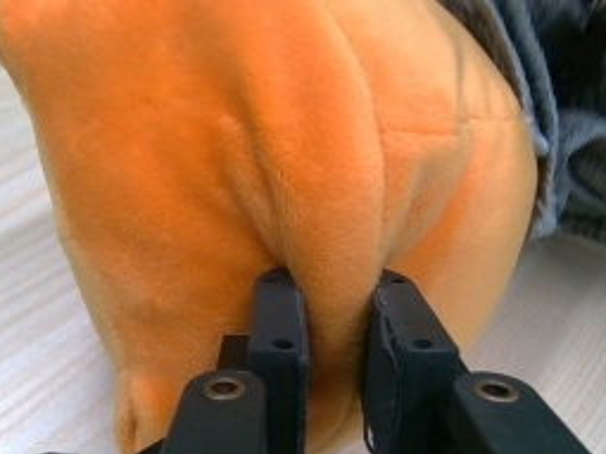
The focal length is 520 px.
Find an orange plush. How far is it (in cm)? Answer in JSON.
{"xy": [291, 134], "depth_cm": 8.5}
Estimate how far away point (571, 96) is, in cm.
15.4
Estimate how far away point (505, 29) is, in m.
0.139
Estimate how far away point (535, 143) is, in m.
0.141
